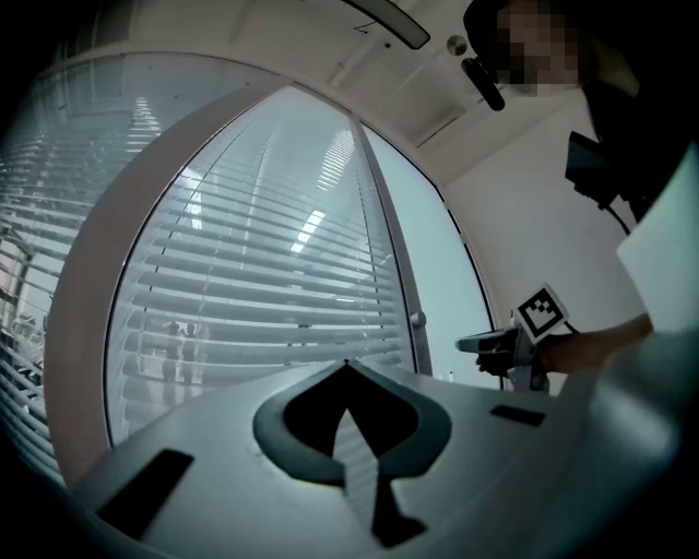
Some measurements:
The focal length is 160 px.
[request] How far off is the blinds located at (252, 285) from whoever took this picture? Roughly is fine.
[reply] From where the picture was taken, the blinds located at (252, 285) are about 173 mm away.
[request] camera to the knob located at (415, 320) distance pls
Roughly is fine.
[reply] Looking through the camera, the knob located at (415, 320) is about 278 mm away.
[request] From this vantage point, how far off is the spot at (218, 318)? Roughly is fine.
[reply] The photo places the spot at (218, 318) at a depth of 140 mm.
